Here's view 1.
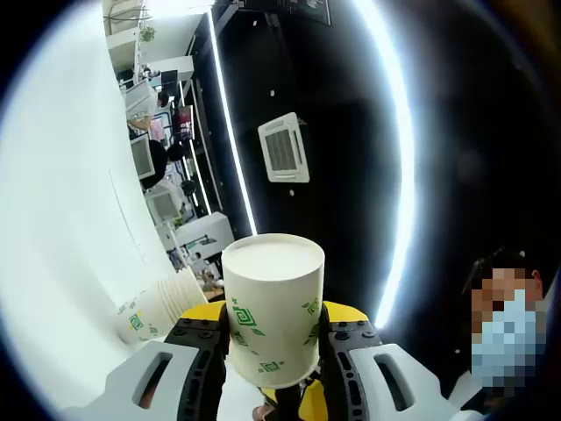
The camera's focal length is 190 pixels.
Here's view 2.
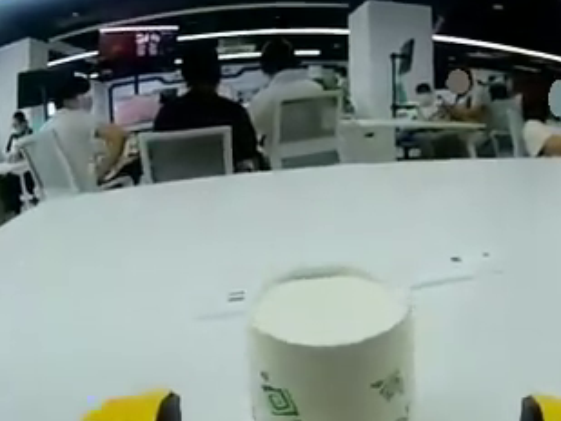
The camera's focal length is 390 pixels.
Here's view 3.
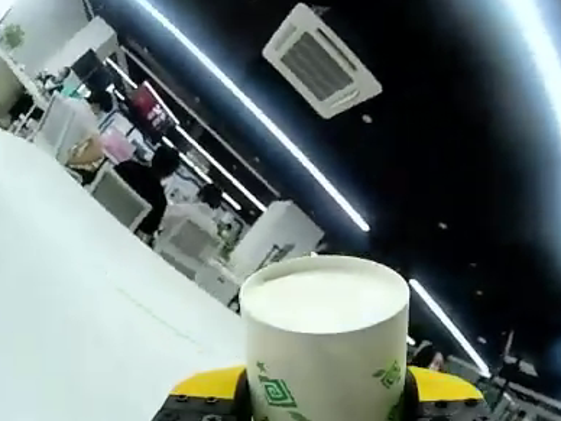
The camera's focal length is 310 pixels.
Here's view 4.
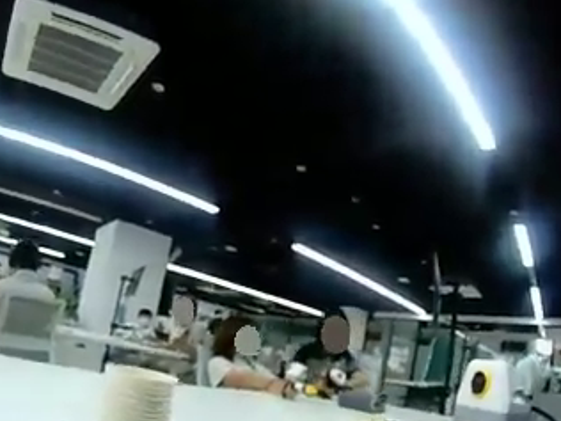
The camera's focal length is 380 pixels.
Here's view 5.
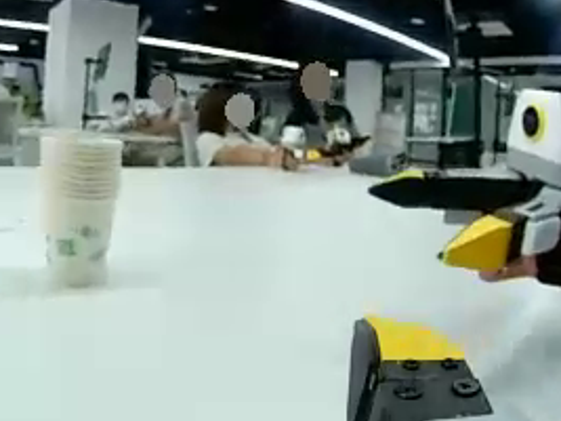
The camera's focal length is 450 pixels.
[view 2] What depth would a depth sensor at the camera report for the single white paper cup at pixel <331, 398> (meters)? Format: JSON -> {"result_m": 0.098}
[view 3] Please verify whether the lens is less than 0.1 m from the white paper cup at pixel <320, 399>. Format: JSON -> {"result": true}
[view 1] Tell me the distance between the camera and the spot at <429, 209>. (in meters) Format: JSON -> {"result_m": 1.336}
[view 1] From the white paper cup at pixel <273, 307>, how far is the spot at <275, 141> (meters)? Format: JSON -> {"result_m": 2.812}
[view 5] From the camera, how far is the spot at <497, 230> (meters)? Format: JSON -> {"result_m": 0.229}
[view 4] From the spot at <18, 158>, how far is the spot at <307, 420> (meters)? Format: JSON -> {"result_m": 4.900}
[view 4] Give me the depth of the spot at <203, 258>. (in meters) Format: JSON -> {"result_m": 5.819}
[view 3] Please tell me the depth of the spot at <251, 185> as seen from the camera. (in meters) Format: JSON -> {"result_m": 6.544}
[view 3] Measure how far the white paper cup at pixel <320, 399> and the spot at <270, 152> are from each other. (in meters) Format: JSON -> {"result_m": 5.099}
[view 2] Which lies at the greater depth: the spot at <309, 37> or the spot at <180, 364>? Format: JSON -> {"result": "spot at <309, 37>"}
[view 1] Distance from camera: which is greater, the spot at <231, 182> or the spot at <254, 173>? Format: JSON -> {"result": "spot at <231, 182>"}
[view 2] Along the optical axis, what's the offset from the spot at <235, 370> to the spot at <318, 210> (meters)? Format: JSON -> {"result_m": 0.321}
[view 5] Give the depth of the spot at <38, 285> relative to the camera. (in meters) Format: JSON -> {"result_m": 0.342}
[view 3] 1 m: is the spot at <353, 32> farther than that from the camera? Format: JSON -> {"result": true}
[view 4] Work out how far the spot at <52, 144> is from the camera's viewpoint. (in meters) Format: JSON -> {"result_m": 3.439}
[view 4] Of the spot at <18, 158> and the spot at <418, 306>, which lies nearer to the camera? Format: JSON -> {"result": "spot at <18, 158>"}
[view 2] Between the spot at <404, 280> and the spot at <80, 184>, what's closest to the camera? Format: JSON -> {"result": "spot at <404, 280>"}
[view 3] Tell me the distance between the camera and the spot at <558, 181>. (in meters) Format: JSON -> {"result_m": 1.561}
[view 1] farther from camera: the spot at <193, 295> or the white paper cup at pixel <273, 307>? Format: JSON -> {"result": "spot at <193, 295>"}
